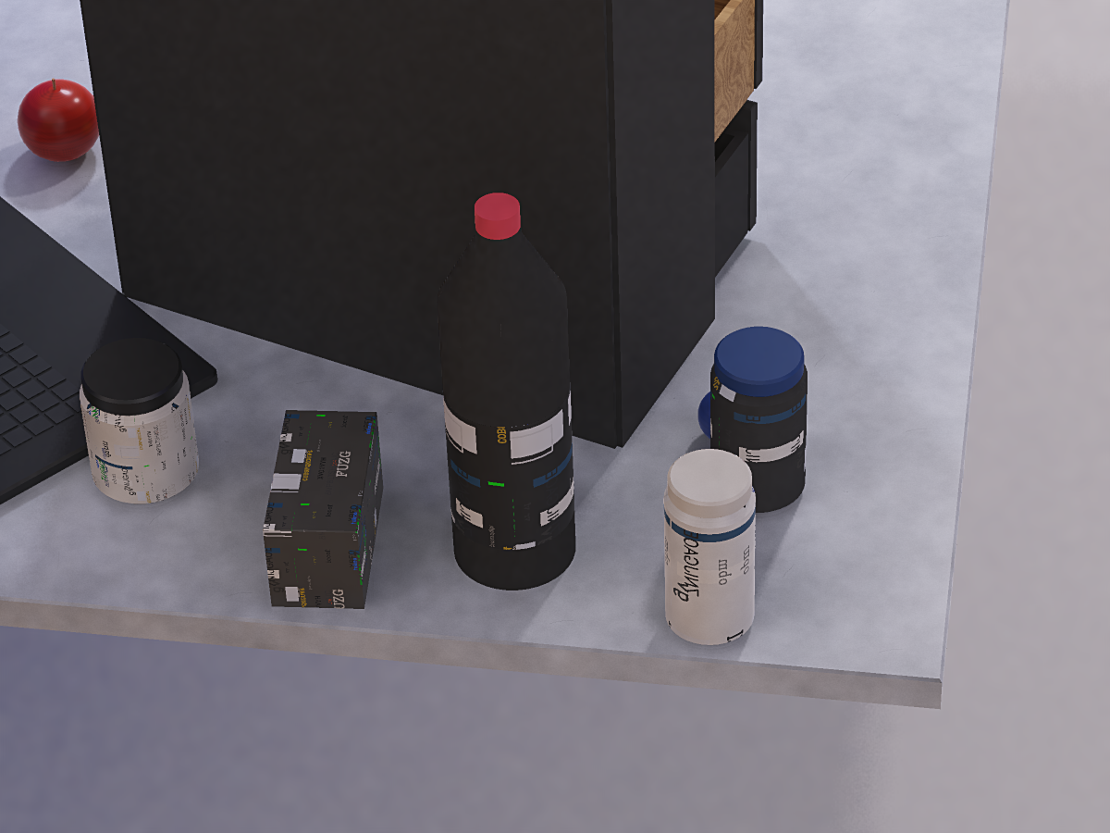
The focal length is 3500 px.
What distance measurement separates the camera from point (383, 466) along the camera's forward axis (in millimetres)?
2589

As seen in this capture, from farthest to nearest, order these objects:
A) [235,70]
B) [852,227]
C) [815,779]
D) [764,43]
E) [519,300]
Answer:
[815,779] → [764,43] → [852,227] → [235,70] → [519,300]

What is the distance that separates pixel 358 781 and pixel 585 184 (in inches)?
49.88

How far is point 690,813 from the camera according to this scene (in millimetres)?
3524

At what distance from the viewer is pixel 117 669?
3701 millimetres

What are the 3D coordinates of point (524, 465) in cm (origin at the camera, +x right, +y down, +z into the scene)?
(-2.1, 3.3, 240.9)

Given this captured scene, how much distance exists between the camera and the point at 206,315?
8.911 ft

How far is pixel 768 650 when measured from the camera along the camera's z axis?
7.988ft

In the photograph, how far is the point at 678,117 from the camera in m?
2.51

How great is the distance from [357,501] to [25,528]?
0.27 m

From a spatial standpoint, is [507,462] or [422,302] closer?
[507,462]

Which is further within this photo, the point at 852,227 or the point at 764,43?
the point at 764,43

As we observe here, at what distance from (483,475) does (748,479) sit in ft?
0.62

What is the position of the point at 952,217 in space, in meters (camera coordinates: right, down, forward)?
(0.317, -0.159, 2.791)

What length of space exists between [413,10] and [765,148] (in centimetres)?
52.9

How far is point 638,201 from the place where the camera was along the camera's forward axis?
248.3 cm

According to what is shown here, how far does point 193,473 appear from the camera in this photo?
2.57 m
